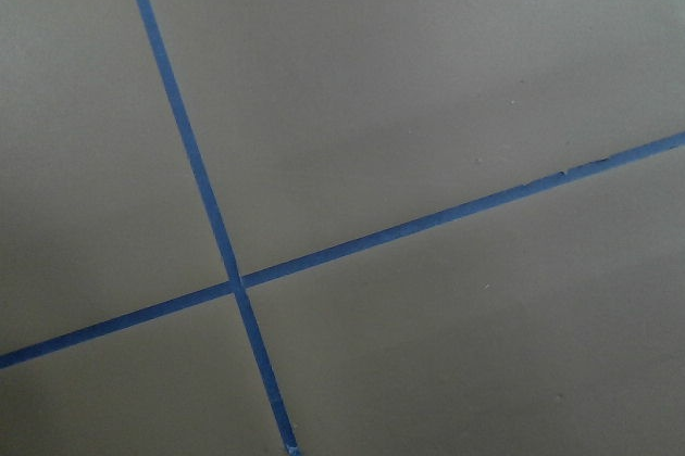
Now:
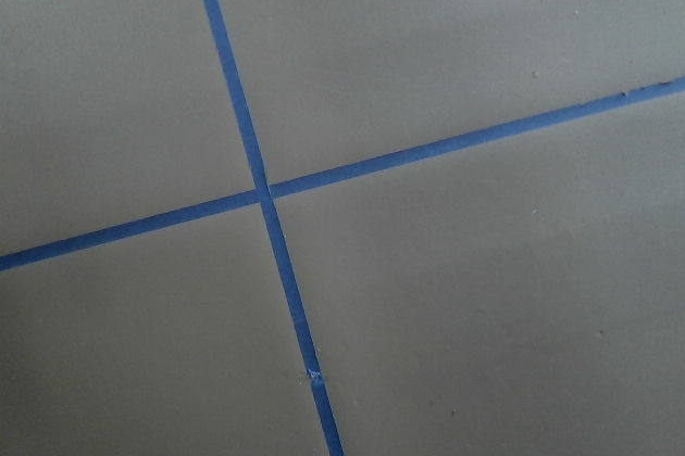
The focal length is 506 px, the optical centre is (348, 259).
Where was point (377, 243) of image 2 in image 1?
[343, 324]
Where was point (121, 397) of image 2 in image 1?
out of view
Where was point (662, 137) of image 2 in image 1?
[603, 210]
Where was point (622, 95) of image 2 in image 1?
[561, 173]
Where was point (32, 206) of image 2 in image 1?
[29, 308]
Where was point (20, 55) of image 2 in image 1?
[15, 175]
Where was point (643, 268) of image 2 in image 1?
[594, 333]
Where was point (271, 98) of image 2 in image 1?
[239, 198]
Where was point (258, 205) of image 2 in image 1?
[232, 295]
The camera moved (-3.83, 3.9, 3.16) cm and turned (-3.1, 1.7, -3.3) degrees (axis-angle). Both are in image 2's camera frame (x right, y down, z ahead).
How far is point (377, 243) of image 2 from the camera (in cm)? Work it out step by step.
Same point in image 1: (343, 324)
Lens distortion: small
Corrected for the turn = (343, 324) rotated by (3.1, -1.7, 3.3) degrees = (325, 296)
Disparity in y = 296 - 243 = 53 px
Pixels from centre = 296 - 259 = 37 px
Depth = (focal length * move down - pixels from centre * move ahead) / disparity = (506 * 3.9 - 37 * 3.16) / 53 = (1973.4 - 116.92) / 53 = 1856.48 / 53 = 35.0 cm
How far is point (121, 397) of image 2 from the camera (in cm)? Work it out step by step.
Same point in image 1: out of view, so can't triangulate
Estimated depth ≈ 35.1 cm
